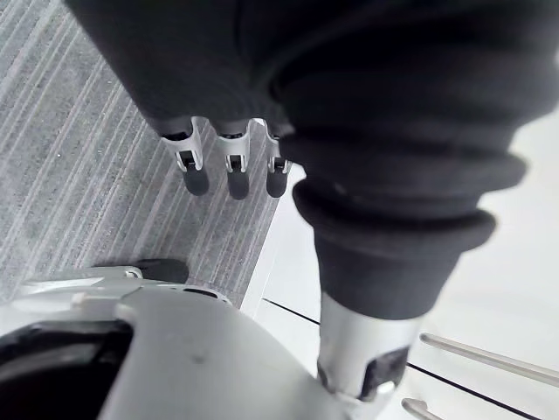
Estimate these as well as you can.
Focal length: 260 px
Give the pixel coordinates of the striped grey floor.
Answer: 79,175
